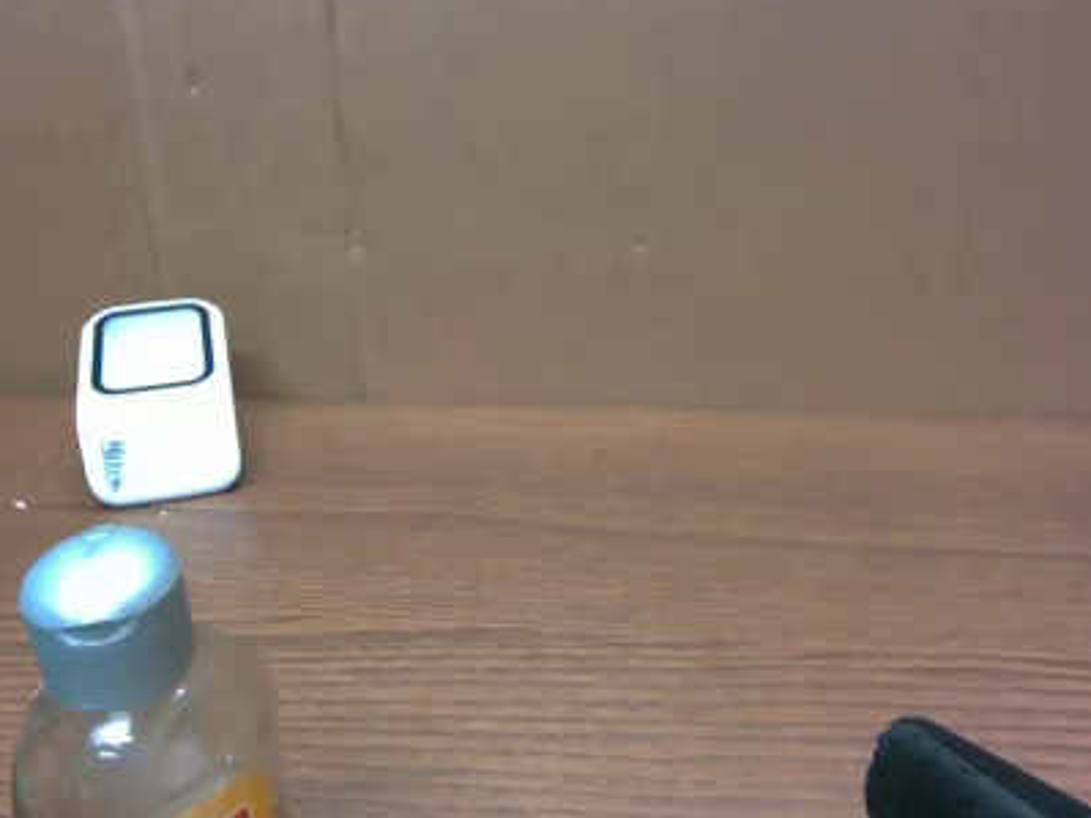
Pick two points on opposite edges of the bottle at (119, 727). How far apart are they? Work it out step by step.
Actual span ≈ 5.3 cm
Edge pixels: (25, 727), (274, 727)
Span in the image = 274 - 25 = 249 px
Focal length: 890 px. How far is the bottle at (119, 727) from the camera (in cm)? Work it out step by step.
Distance from the camera = focal length · actual span / span in the image = 890 · 5.3 / 249 = 18.9 cm
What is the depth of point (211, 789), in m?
0.186
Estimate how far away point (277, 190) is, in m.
0.601
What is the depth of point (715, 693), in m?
0.365
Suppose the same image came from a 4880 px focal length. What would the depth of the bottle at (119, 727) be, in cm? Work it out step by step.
Distance from the camera = focal length · actual span / span in the image = 4880 · 5.3 / 249 = 103.9 cm
